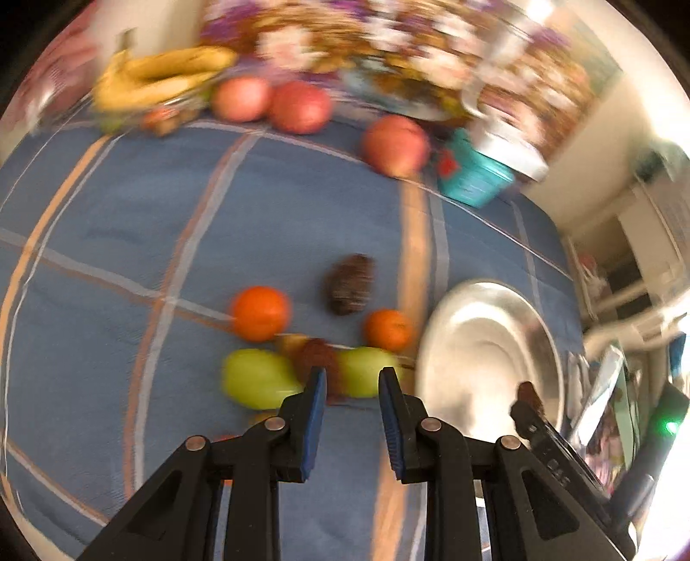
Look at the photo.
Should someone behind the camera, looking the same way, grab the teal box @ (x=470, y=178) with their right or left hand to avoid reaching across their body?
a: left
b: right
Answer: b
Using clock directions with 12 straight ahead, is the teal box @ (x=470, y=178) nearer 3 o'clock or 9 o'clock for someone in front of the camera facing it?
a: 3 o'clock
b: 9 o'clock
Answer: b
